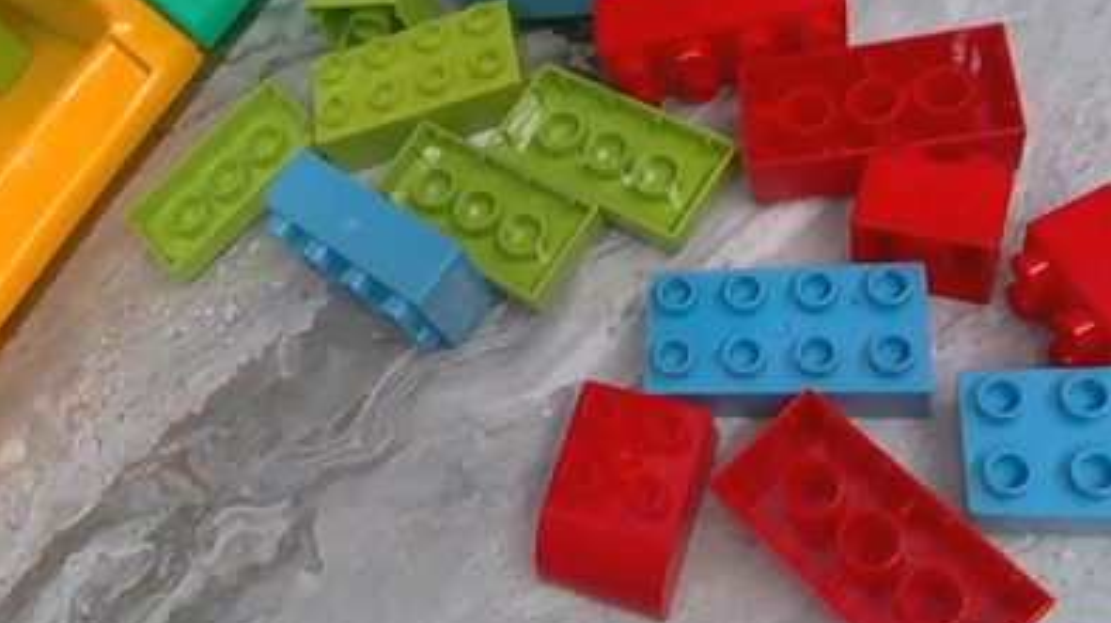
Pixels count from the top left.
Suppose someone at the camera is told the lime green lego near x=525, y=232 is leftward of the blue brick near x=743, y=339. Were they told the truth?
Yes

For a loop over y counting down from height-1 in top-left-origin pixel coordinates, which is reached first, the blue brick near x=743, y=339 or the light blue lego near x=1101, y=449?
The light blue lego

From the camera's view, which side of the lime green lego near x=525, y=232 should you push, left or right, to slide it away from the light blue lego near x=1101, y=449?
Right

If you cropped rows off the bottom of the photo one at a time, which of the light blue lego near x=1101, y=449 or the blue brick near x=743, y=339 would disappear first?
The light blue lego

